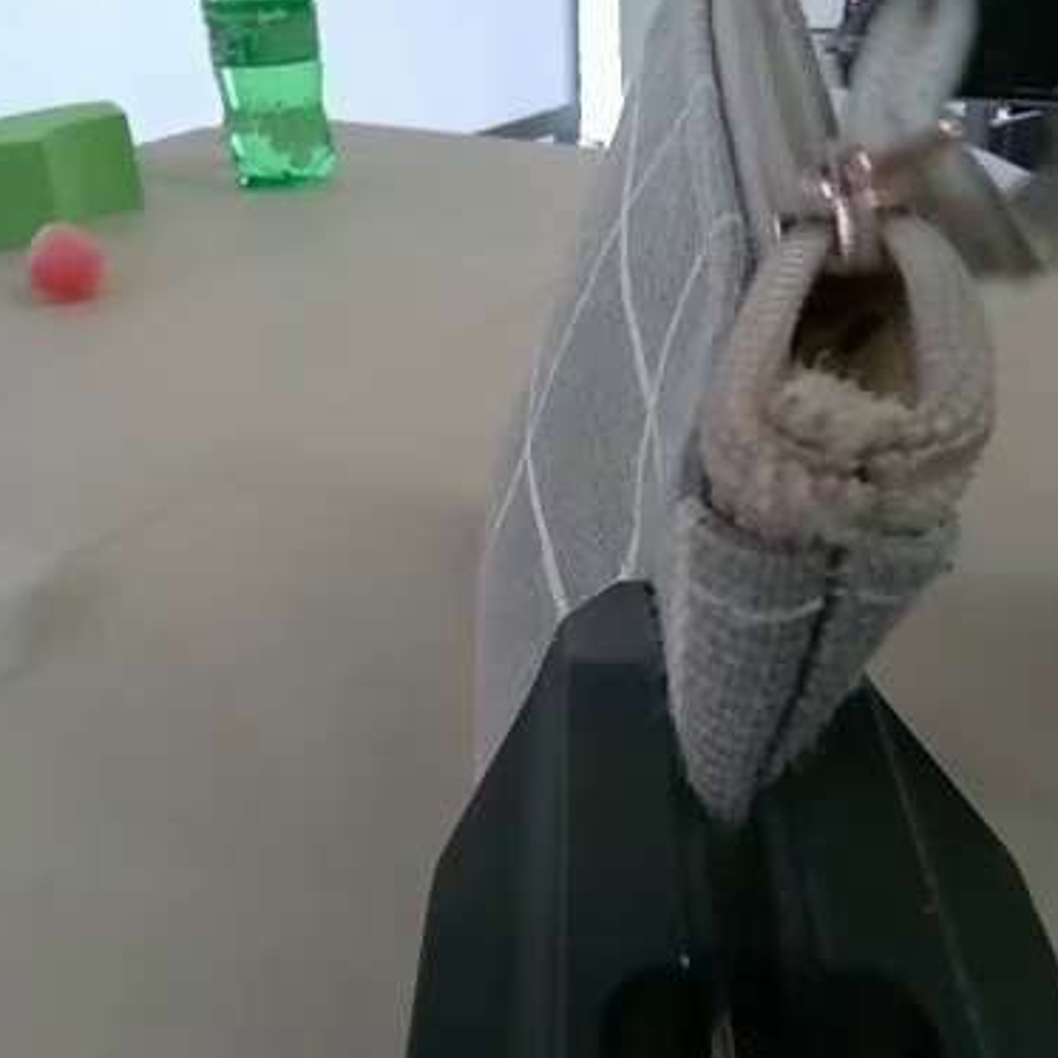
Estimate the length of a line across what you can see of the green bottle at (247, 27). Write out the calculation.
Real size ≈ 6.1 cm
Opposite edges: (207, 34), (316, 16)
Size in the image = √((316 - 207)² + (34 - 16)²) = 110 px
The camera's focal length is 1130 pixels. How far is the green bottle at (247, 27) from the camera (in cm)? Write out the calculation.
Distance from the camera = focal length × real size / size in the image = 1130 × 6.1 / 110 = 62.7 cm
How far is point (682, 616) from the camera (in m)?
0.063
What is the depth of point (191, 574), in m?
0.277
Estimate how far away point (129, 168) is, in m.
0.630
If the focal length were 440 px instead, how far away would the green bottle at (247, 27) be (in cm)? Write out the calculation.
Distance from the camera = focal length × real size / size in the image = 440 × 6.1 / 110 = 24.4 cm
